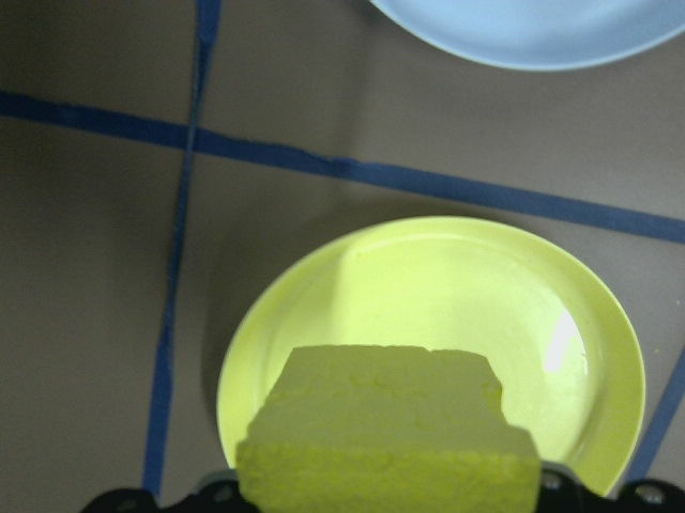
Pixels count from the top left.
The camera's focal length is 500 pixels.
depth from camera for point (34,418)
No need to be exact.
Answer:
10 inches.
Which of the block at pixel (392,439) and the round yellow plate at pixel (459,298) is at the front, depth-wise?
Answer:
The block.
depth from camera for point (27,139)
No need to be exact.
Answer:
8 inches.
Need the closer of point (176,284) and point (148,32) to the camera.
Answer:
Point (148,32).
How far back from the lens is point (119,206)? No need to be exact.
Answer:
9 inches.
